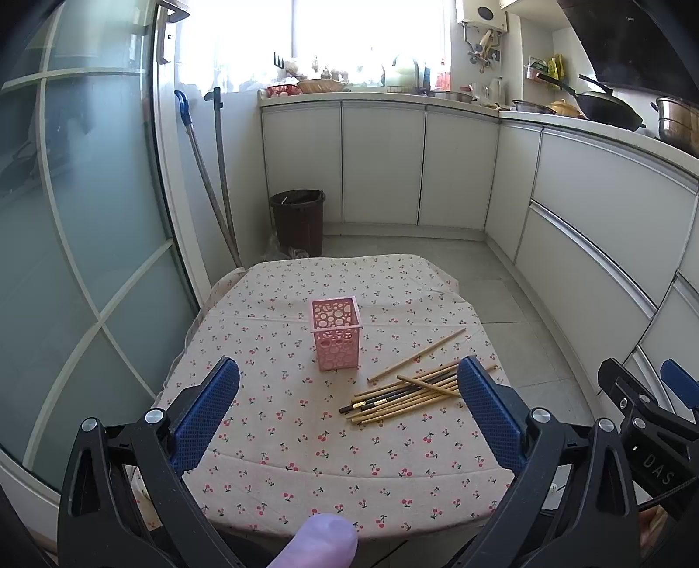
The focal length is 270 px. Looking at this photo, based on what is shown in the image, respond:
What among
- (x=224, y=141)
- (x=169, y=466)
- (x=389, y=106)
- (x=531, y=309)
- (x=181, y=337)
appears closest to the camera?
(x=169, y=466)

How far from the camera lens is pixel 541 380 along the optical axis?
2.178 feet

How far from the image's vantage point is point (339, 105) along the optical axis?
107.0cm

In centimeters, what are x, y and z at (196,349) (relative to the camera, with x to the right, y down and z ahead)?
(-30.8, 12.9, 47.0)

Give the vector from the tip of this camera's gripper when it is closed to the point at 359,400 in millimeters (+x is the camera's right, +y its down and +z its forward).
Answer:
(15, 143, 262)

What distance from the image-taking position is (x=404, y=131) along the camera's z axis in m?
1.13

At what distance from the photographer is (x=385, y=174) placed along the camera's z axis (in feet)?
4.14

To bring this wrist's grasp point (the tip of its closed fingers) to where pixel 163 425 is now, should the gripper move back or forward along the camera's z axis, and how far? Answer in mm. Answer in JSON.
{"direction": "back", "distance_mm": 71}

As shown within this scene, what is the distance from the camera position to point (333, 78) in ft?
4.69

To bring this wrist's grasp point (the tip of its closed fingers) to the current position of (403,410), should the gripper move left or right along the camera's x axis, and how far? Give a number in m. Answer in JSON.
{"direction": "right", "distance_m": 0.082}

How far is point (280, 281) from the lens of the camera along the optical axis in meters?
0.66

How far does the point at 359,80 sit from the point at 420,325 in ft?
5.59

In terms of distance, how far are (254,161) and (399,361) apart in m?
1.12

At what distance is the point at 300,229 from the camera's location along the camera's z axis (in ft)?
3.79

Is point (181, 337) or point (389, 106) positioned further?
point (389, 106)

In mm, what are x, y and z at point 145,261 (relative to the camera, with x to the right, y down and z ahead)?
(-384, -45, 397)

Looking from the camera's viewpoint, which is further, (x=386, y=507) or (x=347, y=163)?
(x=347, y=163)

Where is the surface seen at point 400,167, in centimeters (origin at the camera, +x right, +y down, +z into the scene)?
(25.3, -58.4, 123.3)

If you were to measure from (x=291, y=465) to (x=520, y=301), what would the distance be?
3.589ft

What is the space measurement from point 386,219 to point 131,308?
126.7cm

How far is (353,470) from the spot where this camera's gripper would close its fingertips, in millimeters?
270

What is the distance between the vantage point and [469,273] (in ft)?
3.88

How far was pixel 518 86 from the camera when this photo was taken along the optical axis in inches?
42.53

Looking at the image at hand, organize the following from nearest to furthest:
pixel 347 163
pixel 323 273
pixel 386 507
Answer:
1. pixel 386 507
2. pixel 323 273
3. pixel 347 163

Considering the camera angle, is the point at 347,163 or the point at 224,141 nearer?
the point at 224,141

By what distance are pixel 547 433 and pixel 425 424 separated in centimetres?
34.7

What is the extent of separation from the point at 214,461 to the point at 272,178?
51.30 inches
